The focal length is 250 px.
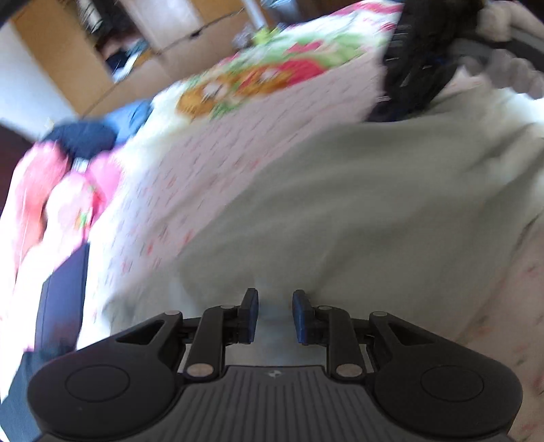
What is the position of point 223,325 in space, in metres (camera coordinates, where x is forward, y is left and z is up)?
(0.085, 0.018, -0.032)

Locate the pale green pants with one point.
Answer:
(357, 203)

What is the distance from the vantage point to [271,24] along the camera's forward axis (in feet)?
6.249

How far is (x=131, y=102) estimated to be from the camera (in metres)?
1.623

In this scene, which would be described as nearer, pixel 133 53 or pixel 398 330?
pixel 398 330

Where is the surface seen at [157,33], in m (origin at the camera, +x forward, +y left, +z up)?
(1.327, 0.892, 1.556)

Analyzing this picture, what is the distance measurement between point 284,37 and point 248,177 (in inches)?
33.44

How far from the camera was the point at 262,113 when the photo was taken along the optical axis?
33.4 cm

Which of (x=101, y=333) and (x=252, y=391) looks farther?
(x=101, y=333)

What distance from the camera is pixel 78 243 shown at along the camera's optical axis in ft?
1.303

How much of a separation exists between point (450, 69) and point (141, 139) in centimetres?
71.8

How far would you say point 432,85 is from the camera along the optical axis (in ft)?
0.580

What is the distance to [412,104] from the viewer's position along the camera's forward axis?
18.9 centimetres

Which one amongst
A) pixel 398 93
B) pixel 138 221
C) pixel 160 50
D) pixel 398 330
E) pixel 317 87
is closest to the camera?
pixel 398 330

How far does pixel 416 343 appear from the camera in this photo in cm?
7.0

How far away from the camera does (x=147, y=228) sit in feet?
0.985

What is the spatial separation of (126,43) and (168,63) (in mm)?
677

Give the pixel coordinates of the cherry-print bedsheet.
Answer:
[190,177]

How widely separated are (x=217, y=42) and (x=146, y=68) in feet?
1.996
